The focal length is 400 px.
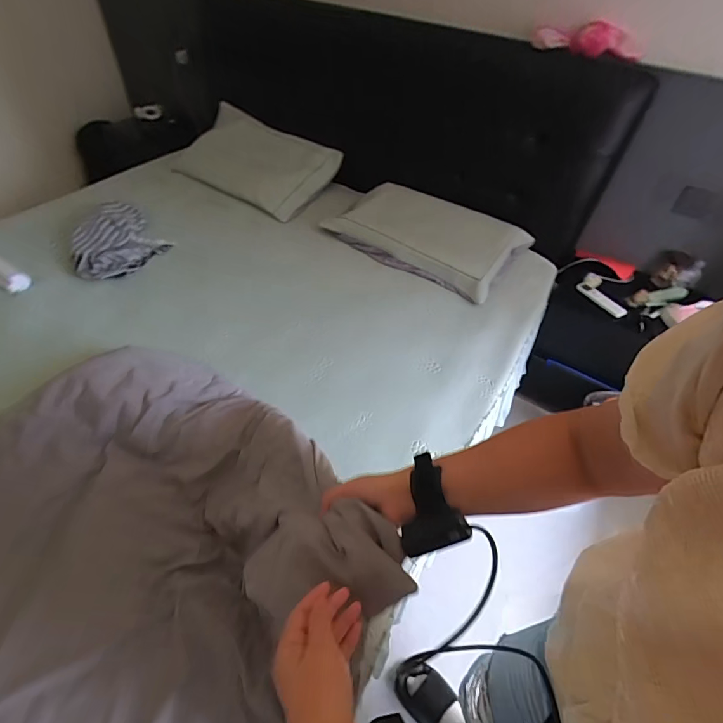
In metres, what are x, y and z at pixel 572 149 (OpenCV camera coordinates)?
(0.676, -0.680, 1.275)

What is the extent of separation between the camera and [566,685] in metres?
0.338

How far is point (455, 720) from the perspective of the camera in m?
0.923

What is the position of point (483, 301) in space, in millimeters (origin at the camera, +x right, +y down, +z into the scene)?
(386, -190, 1258)

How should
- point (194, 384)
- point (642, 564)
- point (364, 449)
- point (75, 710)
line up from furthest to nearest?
point (364, 449), point (194, 384), point (75, 710), point (642, 564)

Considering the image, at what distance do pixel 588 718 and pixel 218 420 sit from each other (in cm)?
69.8

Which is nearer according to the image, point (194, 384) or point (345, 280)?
point (194, 384)

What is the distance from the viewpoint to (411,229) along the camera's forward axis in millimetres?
1391

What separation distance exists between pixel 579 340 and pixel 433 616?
3.182ft

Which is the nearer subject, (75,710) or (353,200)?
(75,710)

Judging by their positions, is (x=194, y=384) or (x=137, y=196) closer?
(x=194, y=384)

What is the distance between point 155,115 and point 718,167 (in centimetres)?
218.5

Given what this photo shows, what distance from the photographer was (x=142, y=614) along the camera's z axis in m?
0.620

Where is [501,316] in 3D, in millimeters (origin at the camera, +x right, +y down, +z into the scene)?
(461, -147, 1311)

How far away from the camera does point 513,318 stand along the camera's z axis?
132.4cm

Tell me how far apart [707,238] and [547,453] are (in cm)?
147.5

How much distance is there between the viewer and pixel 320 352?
1113 millimetres

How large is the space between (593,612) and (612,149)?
1.393 meters

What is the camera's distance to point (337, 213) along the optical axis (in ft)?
4.862

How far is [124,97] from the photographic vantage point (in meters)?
1.773

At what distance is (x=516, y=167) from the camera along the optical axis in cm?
132.1

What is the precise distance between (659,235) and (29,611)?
1.892 m

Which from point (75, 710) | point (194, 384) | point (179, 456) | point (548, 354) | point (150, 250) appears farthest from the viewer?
point (548, 354)
